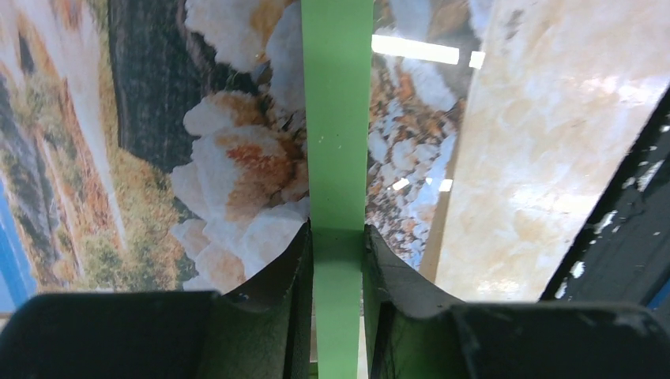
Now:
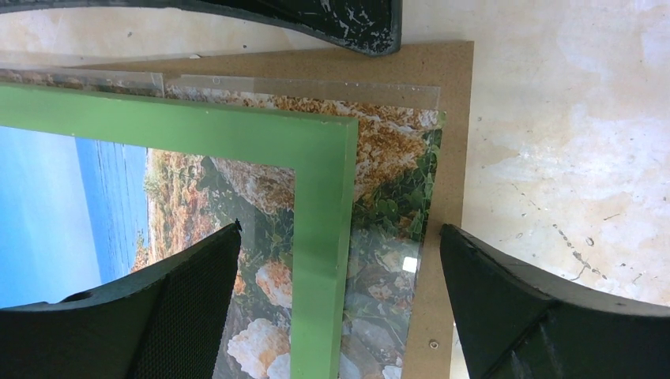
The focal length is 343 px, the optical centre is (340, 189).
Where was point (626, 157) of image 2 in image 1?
out of view
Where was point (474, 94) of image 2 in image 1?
out of view
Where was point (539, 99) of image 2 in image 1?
out of view
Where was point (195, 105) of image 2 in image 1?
out of view
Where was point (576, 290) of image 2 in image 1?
on the gripper
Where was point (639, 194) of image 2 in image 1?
out of view
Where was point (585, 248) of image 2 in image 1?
out of view
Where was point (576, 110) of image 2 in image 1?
out of view
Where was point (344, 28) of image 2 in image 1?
out of view
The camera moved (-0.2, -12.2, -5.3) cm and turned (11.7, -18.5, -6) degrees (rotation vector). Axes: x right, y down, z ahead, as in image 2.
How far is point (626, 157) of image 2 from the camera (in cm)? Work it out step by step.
Match in image 1: out of view, so can't triangulate
Depth ≈ 13.0 cm
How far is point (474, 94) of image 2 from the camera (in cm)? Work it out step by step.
Match in image 1: out of view, so can't triangulate
Depth ≈ 13.8 cm
